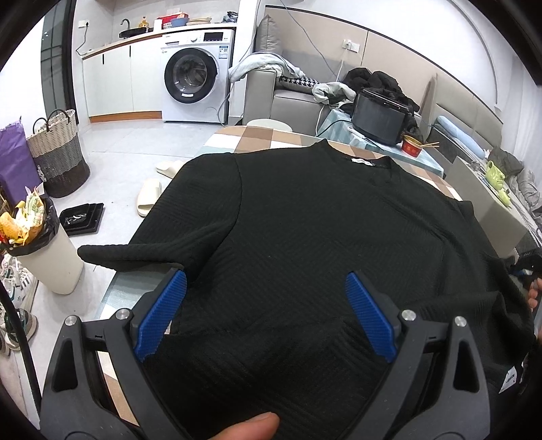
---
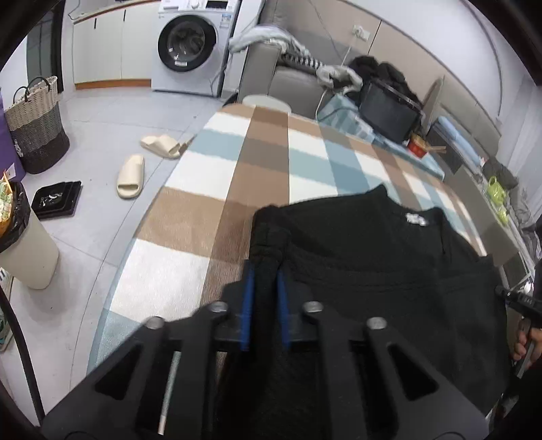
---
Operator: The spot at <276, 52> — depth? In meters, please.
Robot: 1.18 meters
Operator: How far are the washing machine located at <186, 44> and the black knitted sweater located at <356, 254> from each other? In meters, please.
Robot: 2.01 meters
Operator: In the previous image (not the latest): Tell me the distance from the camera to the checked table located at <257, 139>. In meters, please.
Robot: 0.45 meters
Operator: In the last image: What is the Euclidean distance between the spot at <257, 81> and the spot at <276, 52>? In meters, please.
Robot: 0.27 meters
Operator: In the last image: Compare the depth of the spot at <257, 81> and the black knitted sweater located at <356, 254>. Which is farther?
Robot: the spot at <257, 81>
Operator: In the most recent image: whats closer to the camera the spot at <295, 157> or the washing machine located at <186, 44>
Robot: the spot at <295, 157>
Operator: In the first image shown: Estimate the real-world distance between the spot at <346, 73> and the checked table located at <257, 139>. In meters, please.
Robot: 2.38 meters
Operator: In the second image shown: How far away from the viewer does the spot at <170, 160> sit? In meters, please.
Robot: 1.00 meters
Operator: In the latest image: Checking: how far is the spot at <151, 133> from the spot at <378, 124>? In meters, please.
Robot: 1.30 meters
